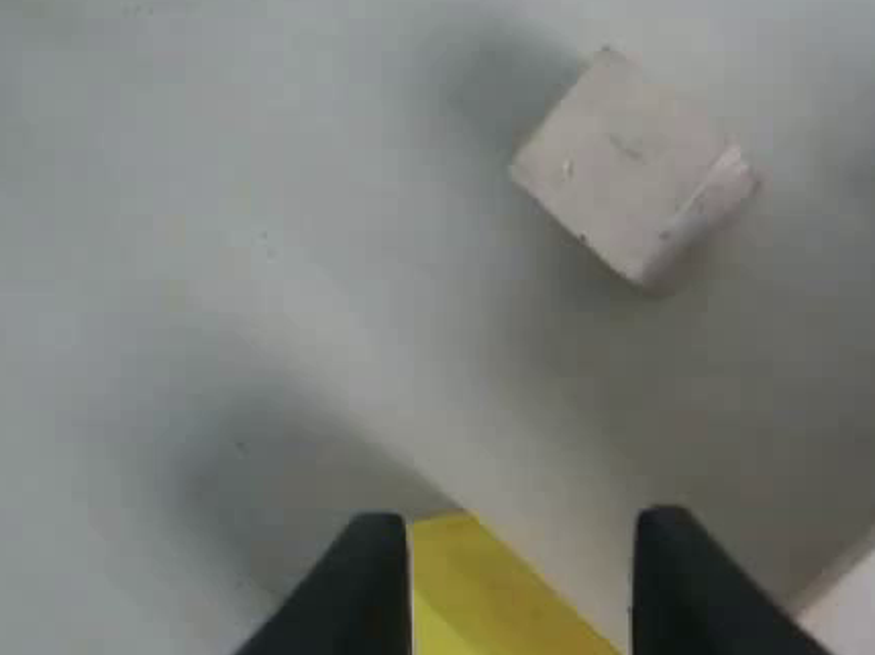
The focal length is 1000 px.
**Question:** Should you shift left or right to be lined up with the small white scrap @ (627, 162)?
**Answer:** right

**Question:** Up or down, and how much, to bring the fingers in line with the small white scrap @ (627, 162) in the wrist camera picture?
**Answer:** up 2.4 centimeters

